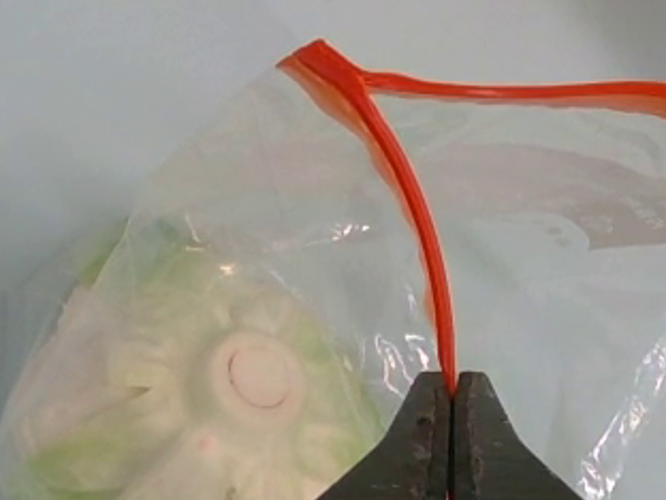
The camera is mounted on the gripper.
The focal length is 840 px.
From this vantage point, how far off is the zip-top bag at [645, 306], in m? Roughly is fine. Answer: 0.38 meters
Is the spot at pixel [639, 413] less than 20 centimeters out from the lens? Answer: no
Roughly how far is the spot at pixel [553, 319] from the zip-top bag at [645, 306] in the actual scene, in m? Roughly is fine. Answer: 0.05 meters
